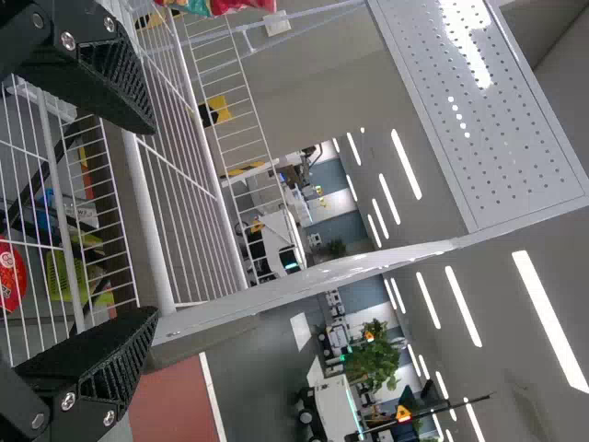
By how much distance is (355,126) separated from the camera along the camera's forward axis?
93.19 inches

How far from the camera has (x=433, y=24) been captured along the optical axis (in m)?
0.598

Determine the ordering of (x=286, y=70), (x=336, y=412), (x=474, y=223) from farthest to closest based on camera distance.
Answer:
1. (x=336, y=412)
2. (x=286, y=70)
3. (x=474, y=223)

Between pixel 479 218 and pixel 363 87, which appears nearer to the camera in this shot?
pixel 479 218

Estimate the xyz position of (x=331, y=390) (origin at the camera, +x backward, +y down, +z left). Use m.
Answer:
(-4.351, 2.077, -0.399)

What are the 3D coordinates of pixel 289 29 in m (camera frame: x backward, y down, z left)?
(-1.791, -0.945, 0.046)

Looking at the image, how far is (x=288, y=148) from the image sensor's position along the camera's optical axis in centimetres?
237.4

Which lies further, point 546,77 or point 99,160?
point 546,77

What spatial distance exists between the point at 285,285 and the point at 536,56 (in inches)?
104.14

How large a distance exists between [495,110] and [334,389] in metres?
4.403

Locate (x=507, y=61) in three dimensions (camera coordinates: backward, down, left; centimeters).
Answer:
(-57.3, -25.2, -33.3)

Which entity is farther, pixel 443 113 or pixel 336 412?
pixel 336 412

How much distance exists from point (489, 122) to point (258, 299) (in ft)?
1.548

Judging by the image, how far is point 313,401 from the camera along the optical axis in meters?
4.410

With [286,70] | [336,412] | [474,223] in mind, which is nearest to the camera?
[474,223]

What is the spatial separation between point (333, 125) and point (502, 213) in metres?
1.839

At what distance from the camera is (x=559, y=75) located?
2.197 metres

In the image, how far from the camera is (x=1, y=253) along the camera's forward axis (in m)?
0.550

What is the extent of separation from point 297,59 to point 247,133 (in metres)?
0.495

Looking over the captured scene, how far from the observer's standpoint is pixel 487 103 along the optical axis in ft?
1.843

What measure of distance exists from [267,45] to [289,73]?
0.540ft

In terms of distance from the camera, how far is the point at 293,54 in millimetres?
1750

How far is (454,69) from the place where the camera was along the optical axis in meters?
0.579
